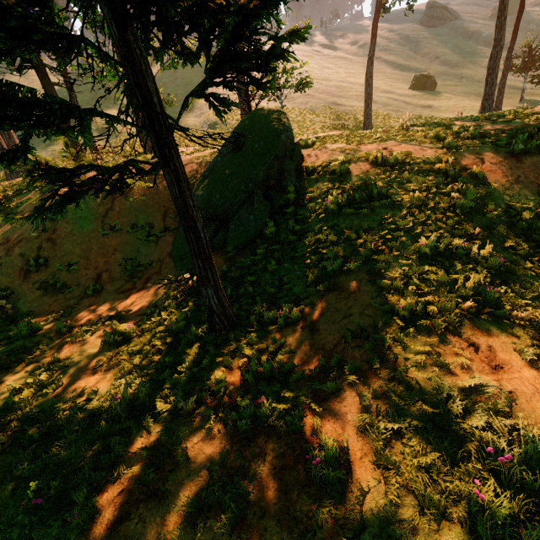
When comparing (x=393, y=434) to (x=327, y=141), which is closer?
(x=393, y=434)

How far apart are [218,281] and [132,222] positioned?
6.95 meters

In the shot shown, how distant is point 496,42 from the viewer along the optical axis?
2072cm

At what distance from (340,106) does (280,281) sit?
3469 centimetres

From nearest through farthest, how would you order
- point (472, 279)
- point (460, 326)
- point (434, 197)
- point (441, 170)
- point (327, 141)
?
1. point (460, 326)
2. point (472, 279)
3. point (434, 197)
4. point (441, 170)
5. point (327, 141)

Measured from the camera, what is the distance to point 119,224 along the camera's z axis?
1092 centimetres

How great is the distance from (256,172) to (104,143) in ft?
109

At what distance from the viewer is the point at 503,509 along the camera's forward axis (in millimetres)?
2268

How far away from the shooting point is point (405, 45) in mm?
71875

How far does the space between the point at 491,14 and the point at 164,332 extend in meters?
116

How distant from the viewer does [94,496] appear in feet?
11.2

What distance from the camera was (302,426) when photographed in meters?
3.72

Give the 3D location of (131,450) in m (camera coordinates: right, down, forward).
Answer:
(-2.04, 2.65, 3.98)

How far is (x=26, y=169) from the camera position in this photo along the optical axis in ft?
17.1

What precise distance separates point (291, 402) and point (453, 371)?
2.40m

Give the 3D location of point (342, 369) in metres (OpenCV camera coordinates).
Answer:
(1.21, 1.66, 4.52)

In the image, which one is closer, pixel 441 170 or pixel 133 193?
pixel 441 170

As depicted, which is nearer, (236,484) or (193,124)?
(236,484)

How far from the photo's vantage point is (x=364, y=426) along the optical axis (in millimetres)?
3578

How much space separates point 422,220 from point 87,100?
56.2 metres

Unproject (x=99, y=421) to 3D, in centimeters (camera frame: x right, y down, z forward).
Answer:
(-279, 249, 444)

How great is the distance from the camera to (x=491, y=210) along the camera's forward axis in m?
7.23

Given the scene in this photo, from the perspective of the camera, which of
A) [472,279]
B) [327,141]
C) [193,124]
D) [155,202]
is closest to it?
[472,279]
